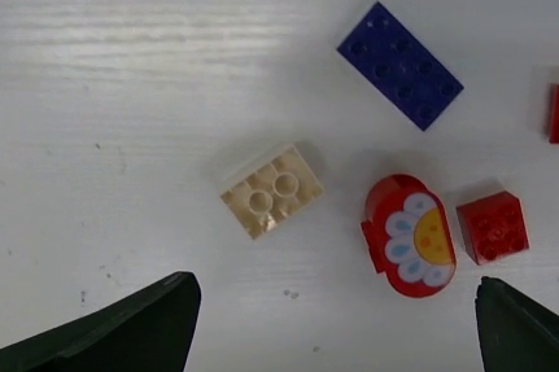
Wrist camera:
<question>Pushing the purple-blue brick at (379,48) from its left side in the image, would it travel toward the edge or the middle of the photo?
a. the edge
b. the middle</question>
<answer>a</answer>
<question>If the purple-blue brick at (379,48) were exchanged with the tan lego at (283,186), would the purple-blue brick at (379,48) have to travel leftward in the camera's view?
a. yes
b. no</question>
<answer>a</answer>
